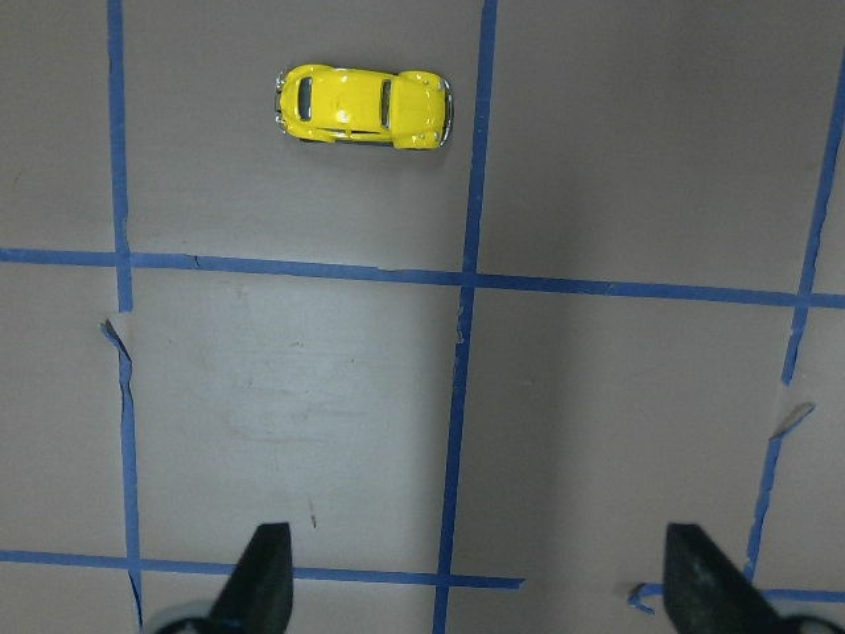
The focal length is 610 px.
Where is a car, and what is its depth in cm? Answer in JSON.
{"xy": [326, 105], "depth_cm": 38.1}
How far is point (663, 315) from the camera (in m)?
0.442
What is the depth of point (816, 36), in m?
0.403
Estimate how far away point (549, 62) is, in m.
0.405
